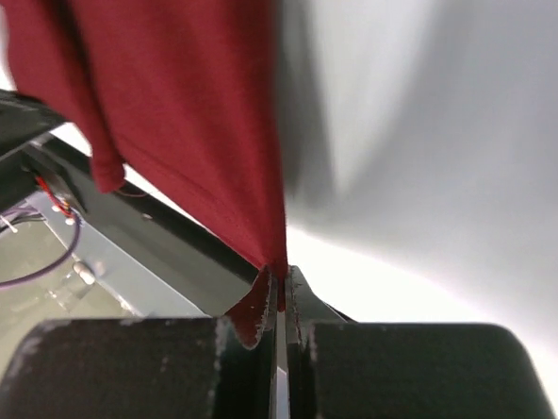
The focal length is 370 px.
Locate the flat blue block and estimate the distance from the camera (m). I can't find the flat blue block in this picture.
